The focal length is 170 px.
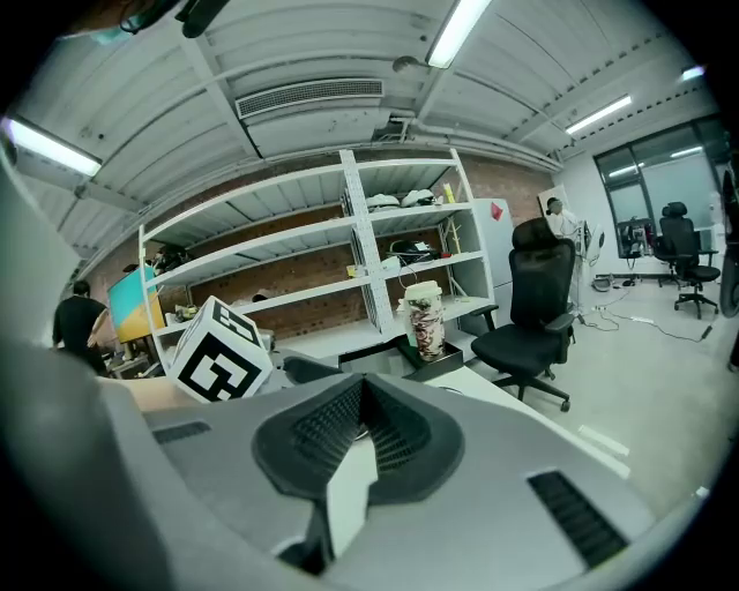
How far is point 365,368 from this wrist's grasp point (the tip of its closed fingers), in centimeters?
40.5

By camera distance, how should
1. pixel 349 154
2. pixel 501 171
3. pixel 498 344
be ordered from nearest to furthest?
pixel 498 344 → pixel 349 154 → pixel 501 171

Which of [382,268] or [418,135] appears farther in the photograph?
[418,135]

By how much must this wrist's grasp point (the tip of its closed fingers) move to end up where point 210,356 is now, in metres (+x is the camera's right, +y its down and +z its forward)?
(-0.107, -0.005, -0.011)

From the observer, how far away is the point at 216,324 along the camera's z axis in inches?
4.01

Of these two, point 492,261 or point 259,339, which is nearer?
point 259,339

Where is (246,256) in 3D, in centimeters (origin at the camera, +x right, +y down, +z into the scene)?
(-101.9, -27.9, 127.4)

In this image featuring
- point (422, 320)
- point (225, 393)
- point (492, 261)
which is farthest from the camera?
point (492, 261)

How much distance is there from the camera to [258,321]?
5.362ft

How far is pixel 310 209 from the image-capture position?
5.330ft

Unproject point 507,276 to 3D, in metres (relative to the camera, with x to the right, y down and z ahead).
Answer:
(1.332, -0.131, 1.408)

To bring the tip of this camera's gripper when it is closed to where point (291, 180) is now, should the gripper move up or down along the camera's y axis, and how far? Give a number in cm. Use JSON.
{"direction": "up", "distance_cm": 82.3}

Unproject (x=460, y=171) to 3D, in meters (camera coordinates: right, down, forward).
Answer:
(0.791, -1.026, 1.230)

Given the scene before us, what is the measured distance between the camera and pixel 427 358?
1.315 ft

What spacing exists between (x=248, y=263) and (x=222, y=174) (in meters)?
1.09

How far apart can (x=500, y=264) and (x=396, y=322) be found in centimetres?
112.6

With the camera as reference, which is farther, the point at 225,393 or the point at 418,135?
the point at 418,135

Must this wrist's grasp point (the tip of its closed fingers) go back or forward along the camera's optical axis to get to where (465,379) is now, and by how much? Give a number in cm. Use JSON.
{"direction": "forward", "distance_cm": 22.0}

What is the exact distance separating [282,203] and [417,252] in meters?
1.25

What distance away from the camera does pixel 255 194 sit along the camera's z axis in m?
1.09

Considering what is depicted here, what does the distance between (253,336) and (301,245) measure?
1480 millimetres

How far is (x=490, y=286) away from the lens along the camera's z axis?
4.300ft

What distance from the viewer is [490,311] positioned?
1.08 m

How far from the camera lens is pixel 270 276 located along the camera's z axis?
1.64 metres

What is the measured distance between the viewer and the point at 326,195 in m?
1.48

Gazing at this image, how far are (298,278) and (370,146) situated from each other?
5.435 ft

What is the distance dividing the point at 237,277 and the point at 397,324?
1.67m
